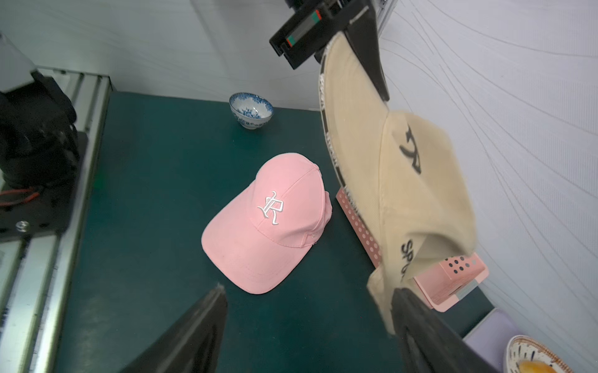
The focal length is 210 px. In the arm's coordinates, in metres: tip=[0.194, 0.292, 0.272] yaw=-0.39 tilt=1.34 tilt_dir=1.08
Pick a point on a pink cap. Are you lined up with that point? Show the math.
Pink cap: pixel (271, 219)
Going straight down, the gripper lands: below the picture
Gap right in the picture ≈ 0.008 m
Gap up in the picture ≈ 0.182 m
Picture right, in the arm's axes = (cos(yaw), sin(yaw)) = (cos(-0.39), sin(-0.39)) = (0.925, -0.380)
Picture up, in the arm's axes = (-sin(yaw), cos(yaw)) = (0.380, 0.925)
Move = gap right · picture right + gap up · picture up = 0.008 · (0.925, -0.380) + 0.182 · (0.380, 0.925) = (0.077, 0.165) m
Goal = tip + move = (0.194, 0.292) + (0.077, 0.165) = (0.271, 0.457) m
Length of the move = √(0.077² + 0.165²) = 0.182 m
Lined up (within 0.02 m)? 0.182 ≥ 0.02, so no
